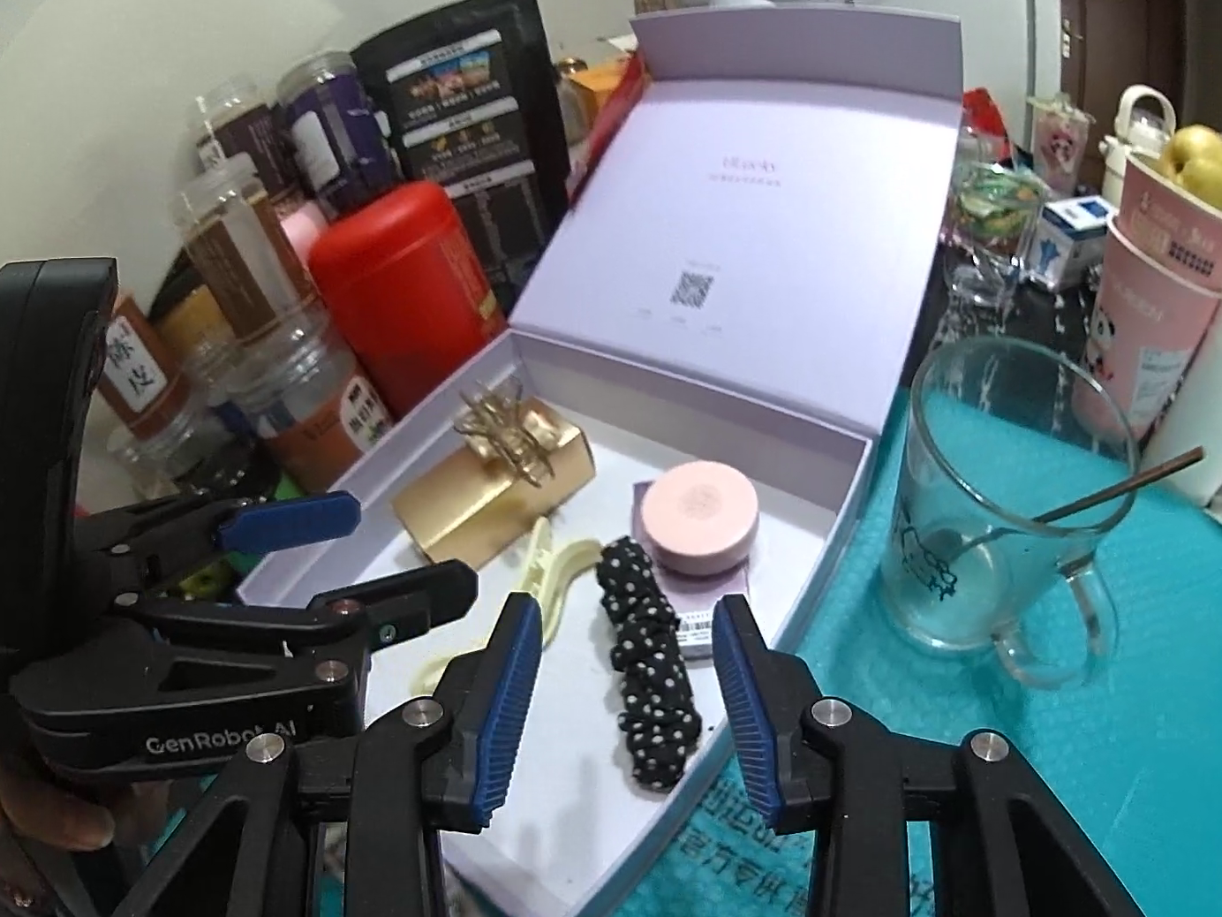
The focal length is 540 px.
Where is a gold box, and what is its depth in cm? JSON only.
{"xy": [478, 500], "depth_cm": 25.3}
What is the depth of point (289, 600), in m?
0.24
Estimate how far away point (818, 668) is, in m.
0.21
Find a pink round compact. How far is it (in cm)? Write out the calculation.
Position in the image: (704, 508)
Edge pixels: (648, 536), (757, 500)
Span in the image = sqrt((757 - 648)^2 + (536 - 500)^2) = 115 px
Real span ≈ 4.9 cm
Depth = focal length * real span / span in the image = 540 * 4.9 / 115 = 23.0 cm
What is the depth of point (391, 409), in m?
0.34
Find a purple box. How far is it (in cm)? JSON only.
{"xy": [723, 300], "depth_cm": 25.6}
